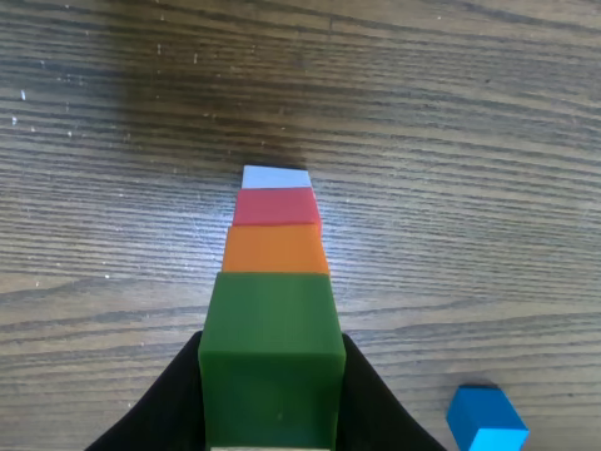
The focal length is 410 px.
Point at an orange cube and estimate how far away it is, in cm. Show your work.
Pixel: (266, 248)
Edges: (226, 246), (322, 249)
Size in the image = √((322 - 226)² + (249 - 246)²) = 96 px
Physical size ≈ 2.5 cm
Distance = focal length × physical size / size in the image = 410 × 2.5 / 96 = 10.7 cm
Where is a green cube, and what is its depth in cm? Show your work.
Pixel: (272, 351)
Edges: (199, 360), (343, 360)
Size in the image = 343 - 199 = 144 px
Physical size ≈ 2.8 cm
Distance = focal length × physical size / size in the image = 410 × 2.8 / 144 = 8.0 cm
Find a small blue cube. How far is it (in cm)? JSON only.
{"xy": [488, 427], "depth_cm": 19.9}
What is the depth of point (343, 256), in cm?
18.3
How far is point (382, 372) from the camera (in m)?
0.215
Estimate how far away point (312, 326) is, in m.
0.084
